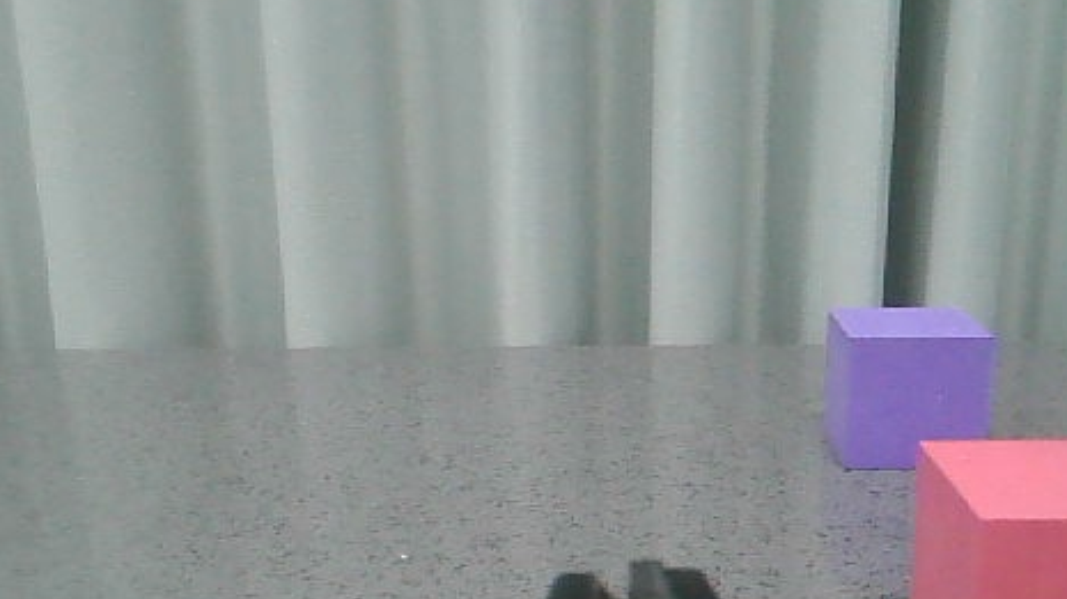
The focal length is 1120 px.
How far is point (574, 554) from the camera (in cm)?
41.3
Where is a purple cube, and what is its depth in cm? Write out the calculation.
Position in the image: (909, 370)
Edges: (909, 308), (909, 467)
Span in the image = 467 - 308 = 159 px
True span ≈ 7.4 cm
Depth = focal length · true span / span in the image = 1120 · 7.4 / 159 = 52.1 cm
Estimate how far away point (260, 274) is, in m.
0.738
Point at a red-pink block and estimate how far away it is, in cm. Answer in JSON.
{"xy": [1063, 556], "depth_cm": 29.1}
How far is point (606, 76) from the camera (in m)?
0.712
